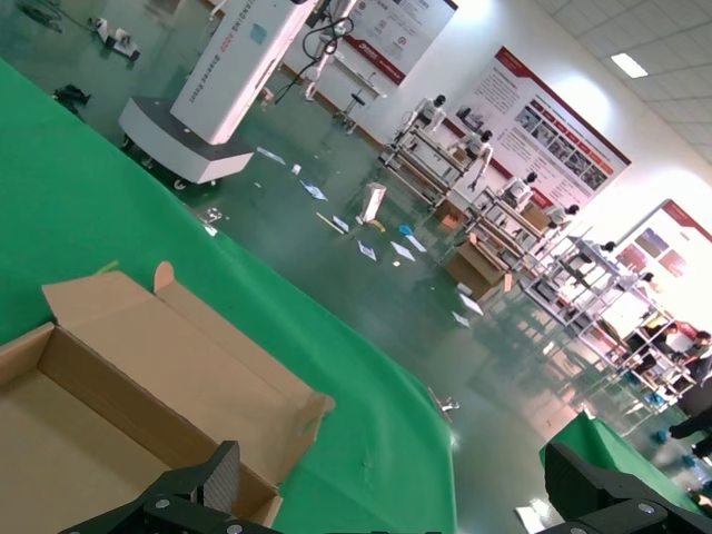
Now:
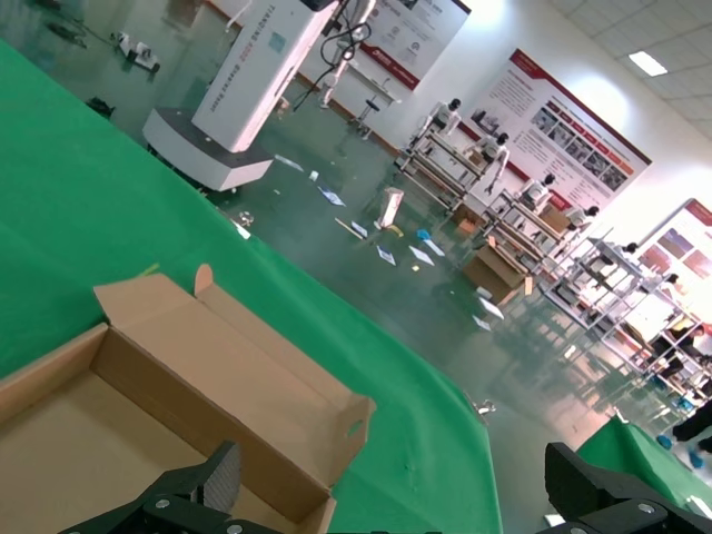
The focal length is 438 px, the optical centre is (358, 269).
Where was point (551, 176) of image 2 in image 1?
[533, 174]
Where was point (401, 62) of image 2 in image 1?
[387, 57]
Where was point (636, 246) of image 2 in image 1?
[614, 245]
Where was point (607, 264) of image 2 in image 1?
[586, 262]
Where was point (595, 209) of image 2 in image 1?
[576, 208]
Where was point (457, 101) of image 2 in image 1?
[443, 98]
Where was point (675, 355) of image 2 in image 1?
[649, 352]
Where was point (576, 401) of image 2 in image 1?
[553, 396]
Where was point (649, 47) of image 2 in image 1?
[630, 49]
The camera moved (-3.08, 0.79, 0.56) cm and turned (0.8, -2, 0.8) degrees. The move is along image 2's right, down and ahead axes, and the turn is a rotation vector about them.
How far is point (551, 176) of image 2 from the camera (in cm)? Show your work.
In image 1: (533, 174)
Lens distortion: small
Without the rotation = (533, 174) rotated by (-0.8, 2, -0.8) degrees = (549, 176)
Parallax in x = 549 - 551 = -2 px, too small to triangulate
Depth: about 711.1 cm
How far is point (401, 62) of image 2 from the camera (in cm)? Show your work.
In image 1: (387, 57)
Lens distortion: small
Without the rotation = (387, 57) rotated by (-0.8, 2, -0.8) degrees = (399, 63)
Parallax in x = 399 - 401 = -2 px, too small to triangulate
Depth: about 707.4 cm
